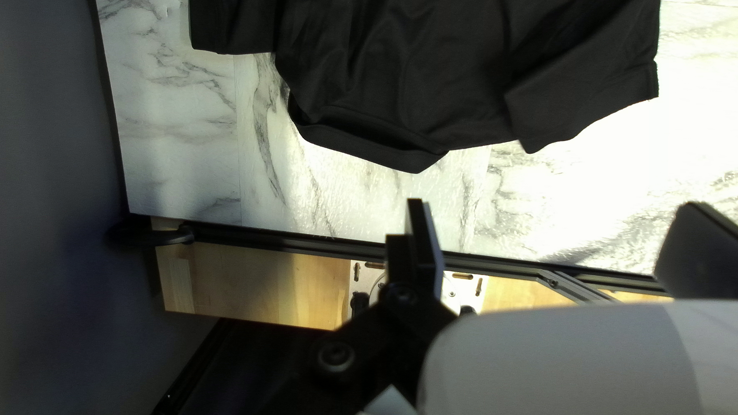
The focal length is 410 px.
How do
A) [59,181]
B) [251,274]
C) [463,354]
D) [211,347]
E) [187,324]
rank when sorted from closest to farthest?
[463,354]
[59,181]
[251,274]
[187,324]
[211,347]

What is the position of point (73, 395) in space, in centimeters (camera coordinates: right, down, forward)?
(-37.8, 22.6, 52.8)

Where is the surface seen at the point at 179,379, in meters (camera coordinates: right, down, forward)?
(-0.368, 0.311, 0.799)

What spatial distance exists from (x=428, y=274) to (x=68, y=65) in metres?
0.525

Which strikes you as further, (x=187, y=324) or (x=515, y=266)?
(x=187, y=324)

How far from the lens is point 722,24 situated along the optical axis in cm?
41.4

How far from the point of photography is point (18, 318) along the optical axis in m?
0.434

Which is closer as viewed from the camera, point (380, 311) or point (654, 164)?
point (380, 311)

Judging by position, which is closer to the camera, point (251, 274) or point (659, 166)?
point (659, 166)

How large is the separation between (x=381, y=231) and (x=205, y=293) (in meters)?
0.292

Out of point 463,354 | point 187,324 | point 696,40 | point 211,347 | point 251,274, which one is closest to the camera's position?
point 463,354

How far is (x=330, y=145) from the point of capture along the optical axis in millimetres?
484

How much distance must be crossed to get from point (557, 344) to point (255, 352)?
90.6 centimetres

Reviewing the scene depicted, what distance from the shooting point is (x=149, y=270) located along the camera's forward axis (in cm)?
65.0

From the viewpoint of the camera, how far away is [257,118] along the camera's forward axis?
1.651ft

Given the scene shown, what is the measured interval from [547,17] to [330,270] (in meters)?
0.399

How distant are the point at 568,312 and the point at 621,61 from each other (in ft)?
1.457

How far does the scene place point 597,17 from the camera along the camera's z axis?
40.6cm

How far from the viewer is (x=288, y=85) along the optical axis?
0.439 metres

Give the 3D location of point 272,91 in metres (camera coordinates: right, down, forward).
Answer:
(-0.115, -0.149, 0.488)

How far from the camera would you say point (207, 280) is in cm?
61.8

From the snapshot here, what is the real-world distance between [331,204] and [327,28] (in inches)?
8.36

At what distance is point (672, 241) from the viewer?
0.461ft
